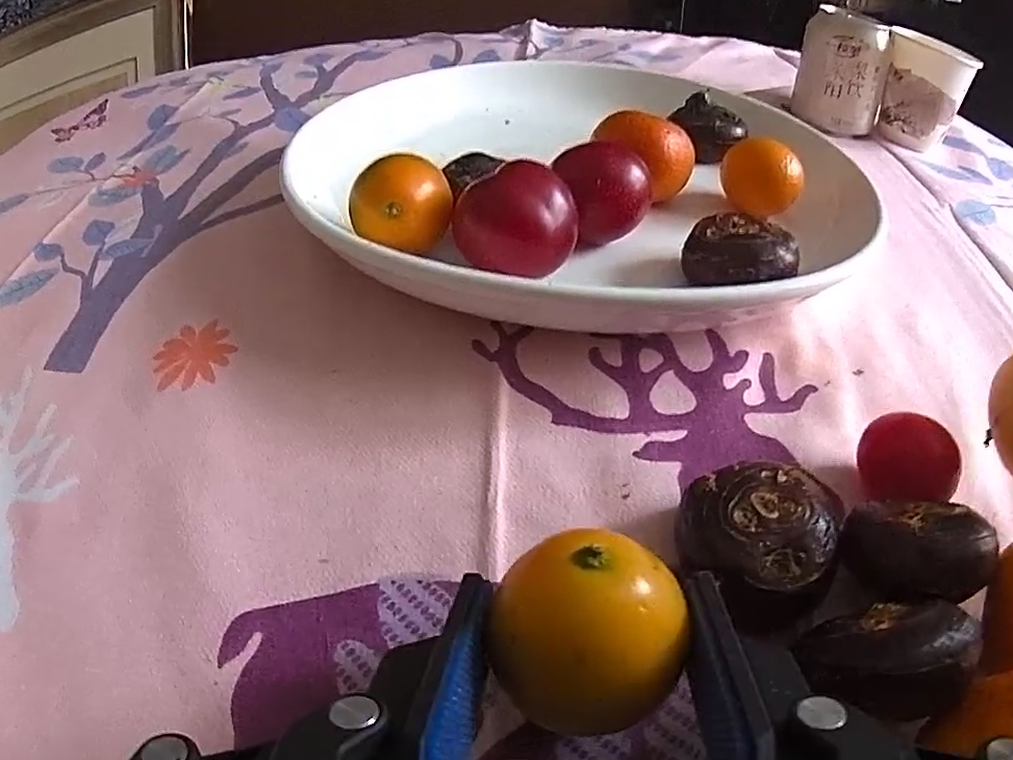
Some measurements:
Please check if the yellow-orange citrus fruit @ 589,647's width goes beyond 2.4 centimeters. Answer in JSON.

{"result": true}

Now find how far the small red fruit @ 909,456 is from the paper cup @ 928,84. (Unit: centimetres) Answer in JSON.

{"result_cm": 35.8}

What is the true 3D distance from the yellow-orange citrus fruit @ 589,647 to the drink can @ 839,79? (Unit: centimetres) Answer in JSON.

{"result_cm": 42.8}

